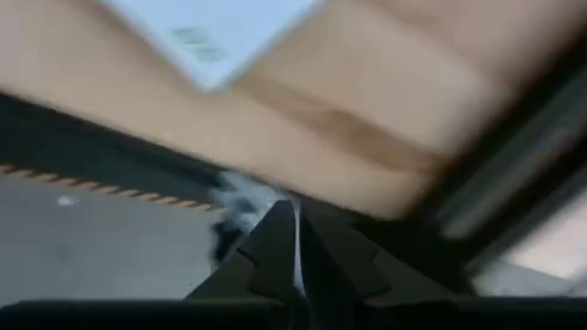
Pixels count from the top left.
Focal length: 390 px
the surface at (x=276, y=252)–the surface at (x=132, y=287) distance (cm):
22.8
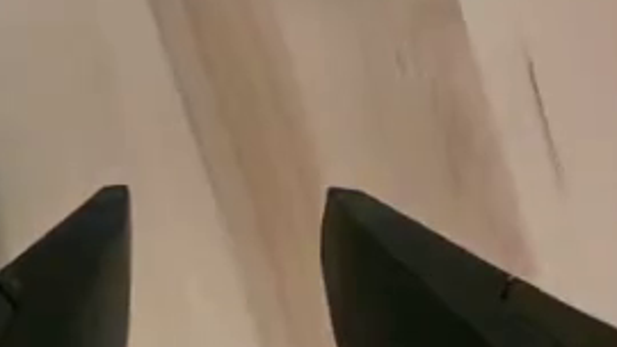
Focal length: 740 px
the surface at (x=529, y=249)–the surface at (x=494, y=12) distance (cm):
6.2
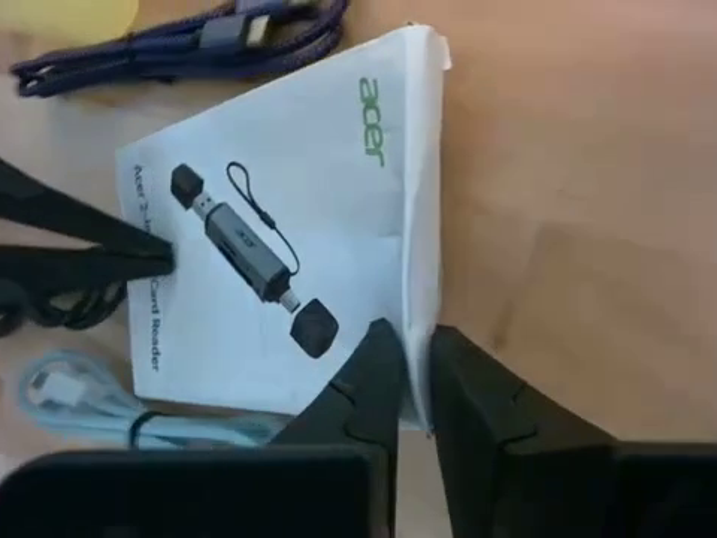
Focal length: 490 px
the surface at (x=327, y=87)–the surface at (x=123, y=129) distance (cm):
11.4
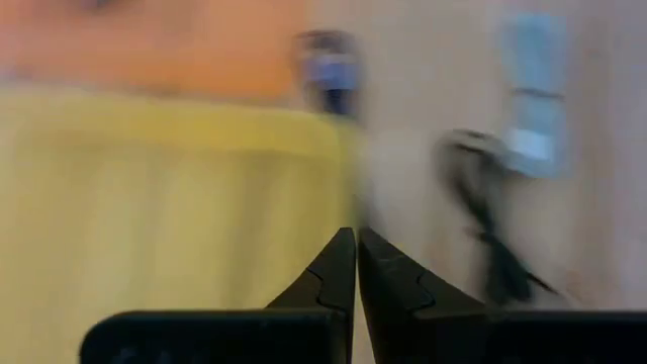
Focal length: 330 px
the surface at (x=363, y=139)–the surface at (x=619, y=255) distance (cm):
18.3
